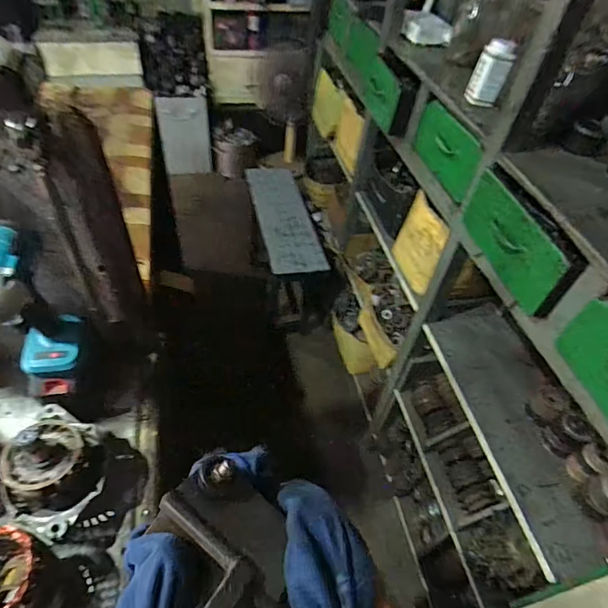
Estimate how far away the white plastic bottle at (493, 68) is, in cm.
83.9
